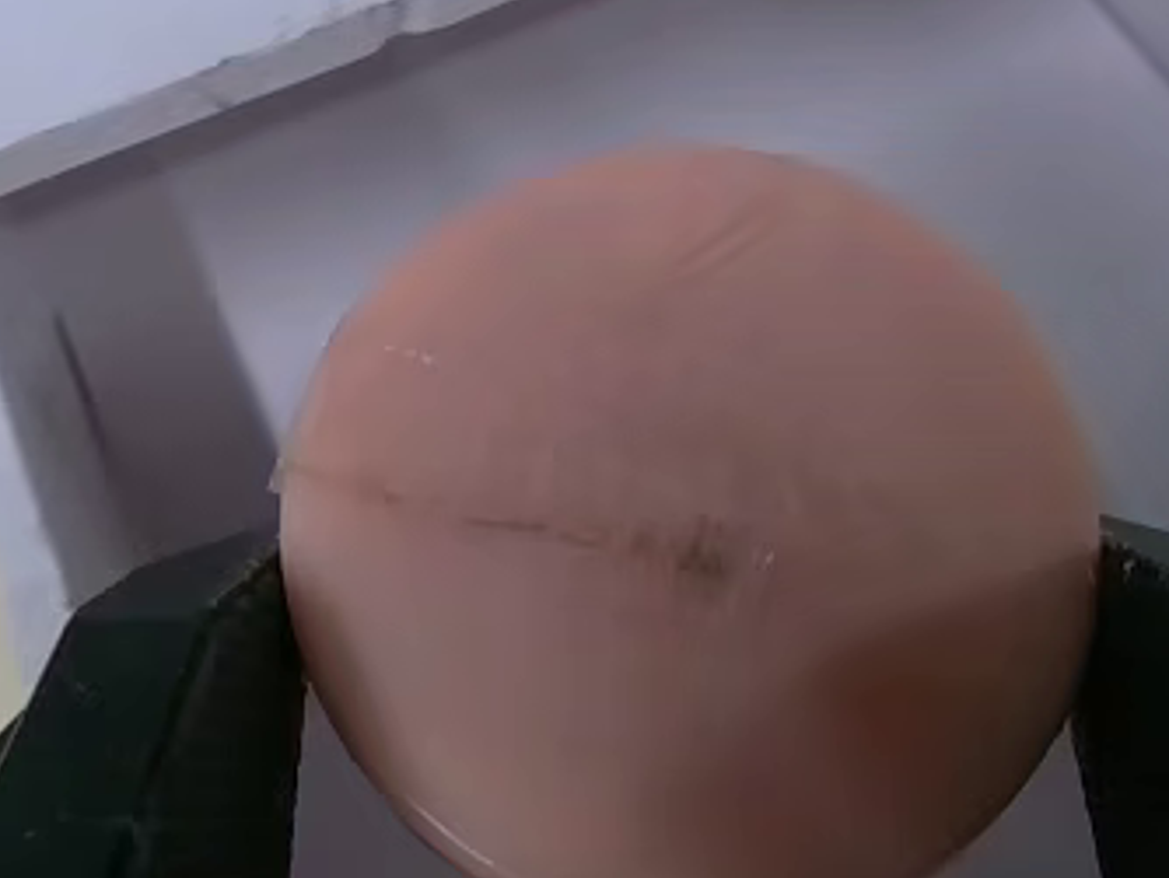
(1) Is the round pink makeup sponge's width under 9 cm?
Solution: yep
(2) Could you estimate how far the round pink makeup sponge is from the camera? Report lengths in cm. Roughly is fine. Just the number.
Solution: 9
